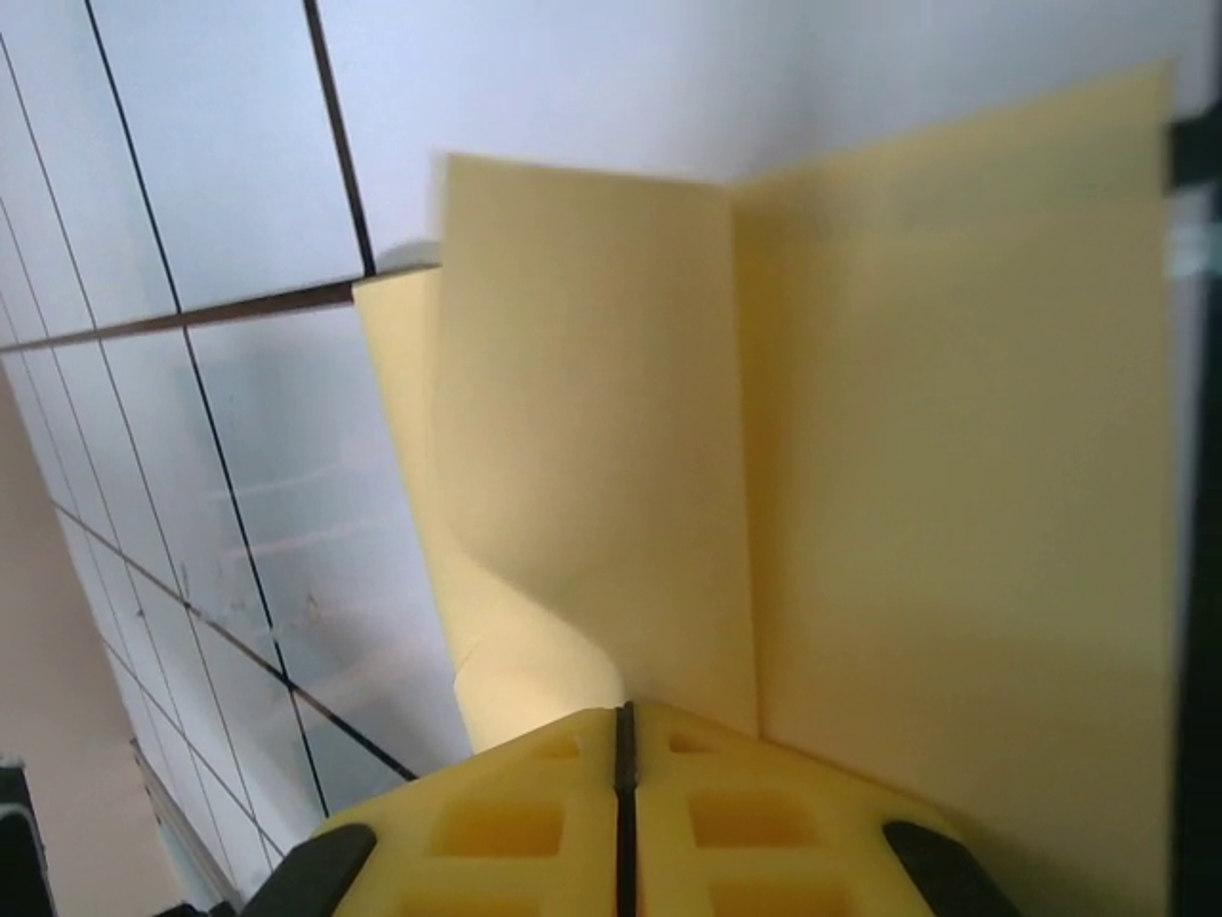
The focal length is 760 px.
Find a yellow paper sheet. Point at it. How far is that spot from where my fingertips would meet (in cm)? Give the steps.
Where the fingertips would meet: pixel (627, 745), depth ≈ 9.3 cm
Yellow paper sheet: pixel (951, 306), depth ≈ 5.3 cm
Forward = object depth - fingertip depth = 5.3 - 9.3 = -4.0 cm
Right of the fingertips ≈ 2.2 cm
Down from the fingertips ≈ -4.6 cm
Straight-line distance = √(forward² + right² + down²) = √((-4.0)² + 2.2² + (-4.6)²) = 6.5 cm
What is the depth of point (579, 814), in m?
0.065
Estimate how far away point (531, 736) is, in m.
0.080
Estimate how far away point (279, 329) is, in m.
0.140
